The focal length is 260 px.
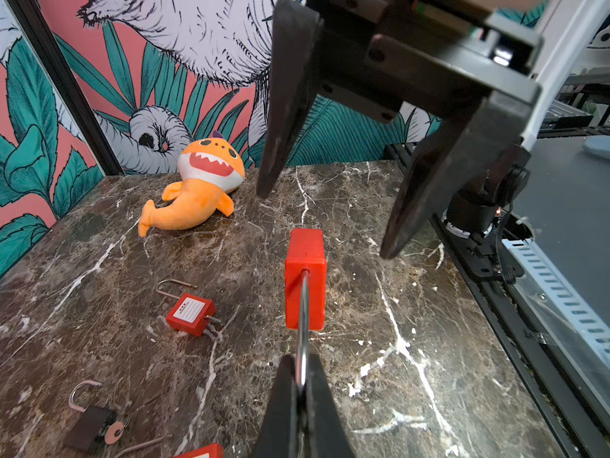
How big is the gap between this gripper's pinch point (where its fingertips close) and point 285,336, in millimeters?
235

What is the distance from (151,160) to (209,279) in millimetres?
464

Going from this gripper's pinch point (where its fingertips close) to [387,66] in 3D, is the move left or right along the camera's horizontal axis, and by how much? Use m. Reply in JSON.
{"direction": "right", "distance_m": 0.039}

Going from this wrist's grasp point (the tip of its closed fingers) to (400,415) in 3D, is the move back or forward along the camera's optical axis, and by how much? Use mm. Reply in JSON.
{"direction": "forward", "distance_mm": 161}

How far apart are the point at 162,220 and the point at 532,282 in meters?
0.557

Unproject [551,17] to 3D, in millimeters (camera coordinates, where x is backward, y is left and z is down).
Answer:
(-277, -268, -215)

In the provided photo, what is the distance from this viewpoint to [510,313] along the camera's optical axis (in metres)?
0.327

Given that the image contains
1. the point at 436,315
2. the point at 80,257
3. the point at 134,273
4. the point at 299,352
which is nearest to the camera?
the point at 299,352

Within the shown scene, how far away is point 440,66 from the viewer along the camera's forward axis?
3.98 inches

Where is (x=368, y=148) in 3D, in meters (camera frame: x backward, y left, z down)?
(-0.670, -0.165, -0.199)

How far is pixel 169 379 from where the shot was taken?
28.7 centimetres

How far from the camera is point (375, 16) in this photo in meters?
0.108

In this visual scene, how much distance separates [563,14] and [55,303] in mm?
711

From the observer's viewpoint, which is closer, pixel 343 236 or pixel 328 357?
pixel 328 357

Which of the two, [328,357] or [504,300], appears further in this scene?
[504,300]

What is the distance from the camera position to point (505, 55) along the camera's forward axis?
0.348 ft

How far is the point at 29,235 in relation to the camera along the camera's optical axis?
0.483 meters

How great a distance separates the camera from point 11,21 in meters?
0.451

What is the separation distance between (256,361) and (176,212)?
26.8 cm

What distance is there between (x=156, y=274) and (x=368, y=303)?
1.043 feet

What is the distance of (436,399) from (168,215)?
1.432 ft

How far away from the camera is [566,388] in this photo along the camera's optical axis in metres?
0.268

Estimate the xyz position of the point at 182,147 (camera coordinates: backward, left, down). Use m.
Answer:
(-0.655, 0.320, -0.198)

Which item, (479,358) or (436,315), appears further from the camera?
(436,315)

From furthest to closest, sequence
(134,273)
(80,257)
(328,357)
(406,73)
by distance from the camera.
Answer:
(80,257) > (134,273) > (328,357) > (406,73)

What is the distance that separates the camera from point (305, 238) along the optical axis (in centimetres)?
14.9

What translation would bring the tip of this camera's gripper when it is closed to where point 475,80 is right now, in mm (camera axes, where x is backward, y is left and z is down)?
(-5, -70, -103)
